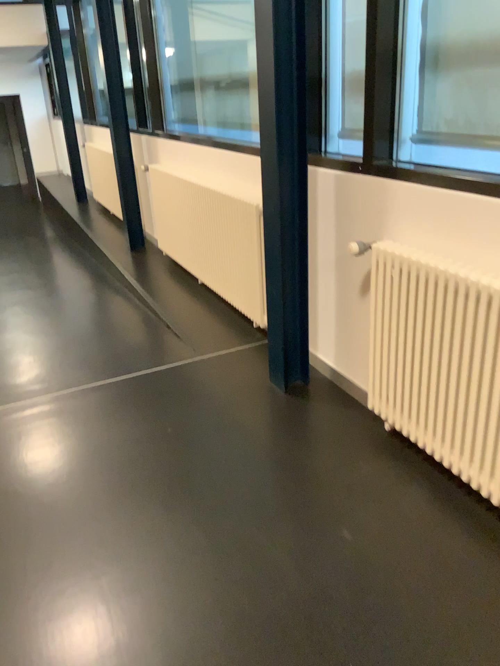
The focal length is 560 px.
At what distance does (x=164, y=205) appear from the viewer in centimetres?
472

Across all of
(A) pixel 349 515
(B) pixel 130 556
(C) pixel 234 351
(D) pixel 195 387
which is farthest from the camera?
(C) pixel 234 351

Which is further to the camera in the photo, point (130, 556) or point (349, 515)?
point (349, 515)

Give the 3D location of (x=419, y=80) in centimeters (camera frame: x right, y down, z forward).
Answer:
(67, -97, 219)

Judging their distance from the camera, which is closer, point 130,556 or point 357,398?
point 130,556

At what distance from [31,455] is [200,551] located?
3.32 ft

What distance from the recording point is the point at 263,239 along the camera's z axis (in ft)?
9.09

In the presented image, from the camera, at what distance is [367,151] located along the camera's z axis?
2295 millimetres

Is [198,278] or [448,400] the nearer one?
[448,400]

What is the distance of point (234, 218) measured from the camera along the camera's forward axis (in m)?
3.39

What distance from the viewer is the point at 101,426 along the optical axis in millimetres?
2650

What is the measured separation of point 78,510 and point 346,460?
3.54 ft

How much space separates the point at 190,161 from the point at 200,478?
106 inches

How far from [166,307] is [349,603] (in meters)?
2.77

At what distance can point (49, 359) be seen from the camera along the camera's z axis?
11.4 feet

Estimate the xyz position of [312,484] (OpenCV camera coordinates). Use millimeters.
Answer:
(249, 620, 2176)

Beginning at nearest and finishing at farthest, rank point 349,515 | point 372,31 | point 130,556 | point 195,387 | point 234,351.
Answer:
point 130,556 < point 349,515 < point 372,31 < point 195,387 < point 234,351

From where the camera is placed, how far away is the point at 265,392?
2879mm

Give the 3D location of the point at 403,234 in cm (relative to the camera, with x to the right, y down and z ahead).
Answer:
(60, -35, 214)

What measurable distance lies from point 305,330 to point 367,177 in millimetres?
861

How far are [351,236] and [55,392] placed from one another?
1781 millimetres

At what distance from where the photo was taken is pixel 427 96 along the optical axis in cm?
219

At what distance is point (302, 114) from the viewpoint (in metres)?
2.37
